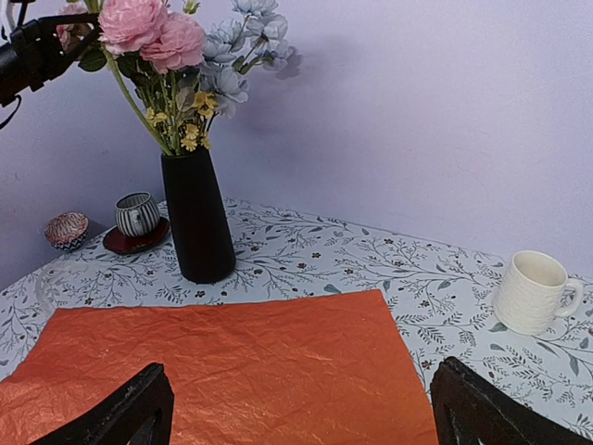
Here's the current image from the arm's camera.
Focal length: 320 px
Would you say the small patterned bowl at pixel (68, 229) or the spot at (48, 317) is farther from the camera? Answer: The small patterned bowl at pixel (68, 229)
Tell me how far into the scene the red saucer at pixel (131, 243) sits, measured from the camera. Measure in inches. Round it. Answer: About 24 inches
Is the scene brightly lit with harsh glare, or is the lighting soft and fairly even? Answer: soft and fairly even
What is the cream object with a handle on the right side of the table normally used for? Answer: It is normally used for drinking hot beverages such as coffee or tea.
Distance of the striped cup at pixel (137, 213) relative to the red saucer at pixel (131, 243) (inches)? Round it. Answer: About 3 inches
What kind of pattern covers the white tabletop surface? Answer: leafy vines or branches
